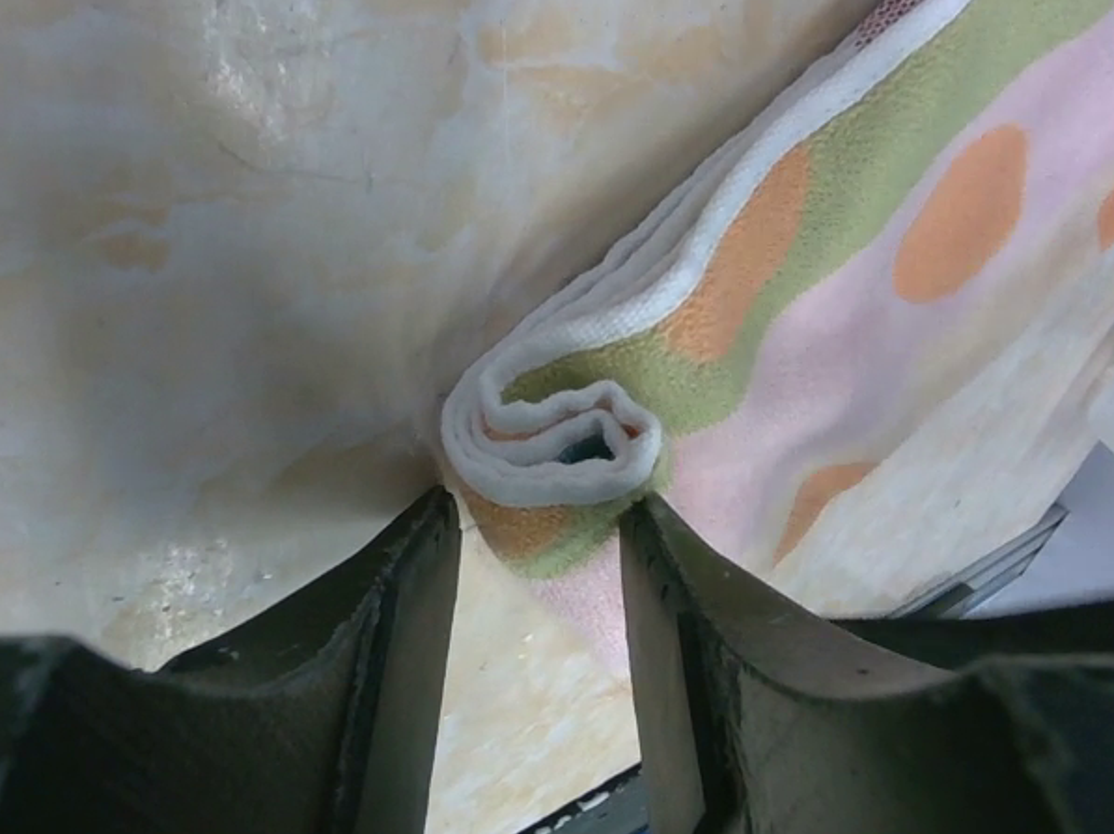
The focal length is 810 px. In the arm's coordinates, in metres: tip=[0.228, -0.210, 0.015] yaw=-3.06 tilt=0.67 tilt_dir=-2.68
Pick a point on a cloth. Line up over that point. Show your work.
Cloth: at (730, 366)
Spot straight below the gripper: (532, 503)
Error right in the image ≈ 0.041 m
Error up in the image ≈ 0.019 m
Image right, in the arm's axes = (cos(yaw), sin(yaw)) = (cos(-3.06), sin(-3.06)) = (-0.997, -0.082)
Image up, in the arm's axes = (-sin(yaw), cos(yaw)) = (0.082, -0.997)
Move = error right × image right + error up × image up = 0.041 × (-0.997, -0.082) + 0.019 × (0.082, -0.997) = (-0.039, -0.022) m
Target = tip + move = (0.228, -0.210) + (-0.039, -0.022) = (0.189, -0.232) m
Length of the move = √((-0.039)² + (-0.022)²) = 0.045 m
Lined up already (within 0.02 m)? 0.045 ≥ 0.02, so no
